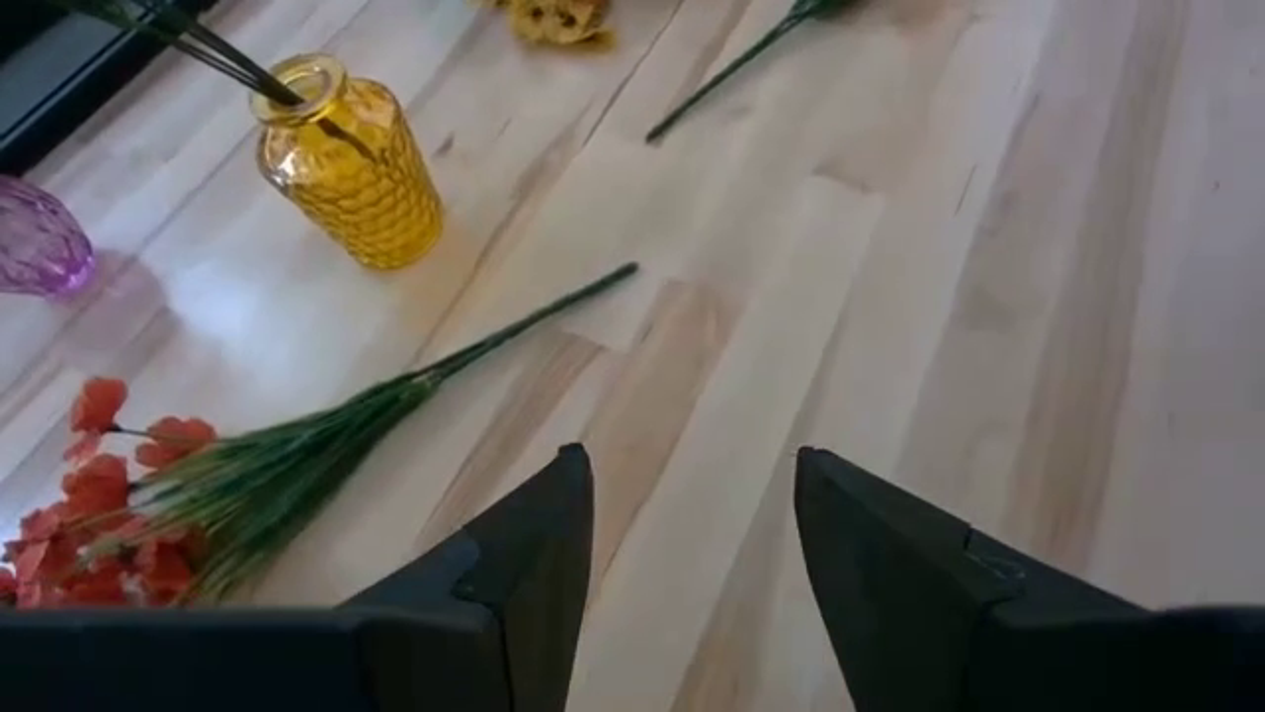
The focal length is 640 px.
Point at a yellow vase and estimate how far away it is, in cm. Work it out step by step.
Pixel: (340, 157)
Edges: (294, 106), (440, 235)
Size in the image = √((440 - 294)² + (235 - 106)²) = 195 px
Physical size ≈ 9.8 cm
Depth = focal length × physical size / size in the image = 640 × 9.8 / 195 = 32.2 cm
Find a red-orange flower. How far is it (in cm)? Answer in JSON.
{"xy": [182, 436], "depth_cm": 30.9}
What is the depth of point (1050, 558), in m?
0.25
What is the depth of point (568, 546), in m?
0.08
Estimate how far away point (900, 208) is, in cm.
33.4
